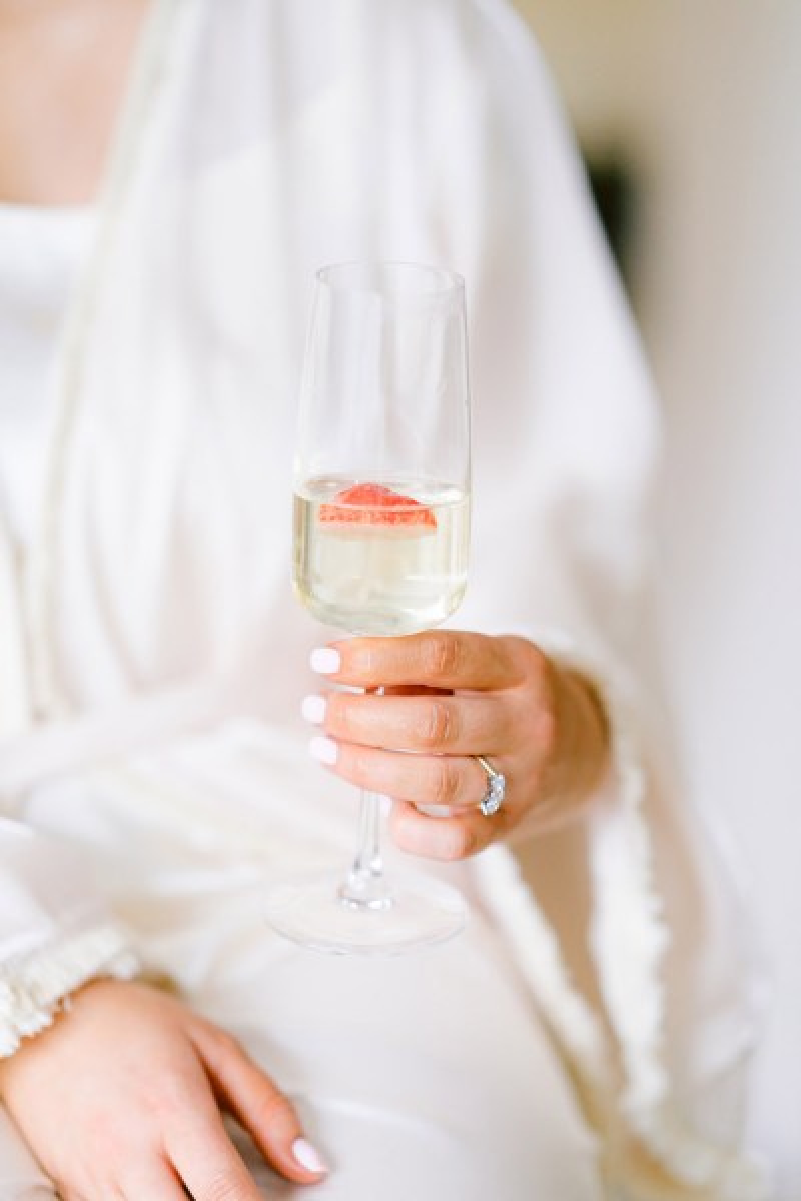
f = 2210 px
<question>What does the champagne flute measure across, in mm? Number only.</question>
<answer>52</answer>
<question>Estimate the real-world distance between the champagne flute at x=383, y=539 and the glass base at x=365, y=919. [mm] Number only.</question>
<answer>146</answer>
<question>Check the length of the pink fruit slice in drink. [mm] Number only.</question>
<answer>35</answer>
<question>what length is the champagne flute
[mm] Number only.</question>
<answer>214</answer>
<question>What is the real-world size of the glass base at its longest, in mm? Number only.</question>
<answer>67</answer>
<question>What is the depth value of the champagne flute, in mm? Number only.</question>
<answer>670</answer>
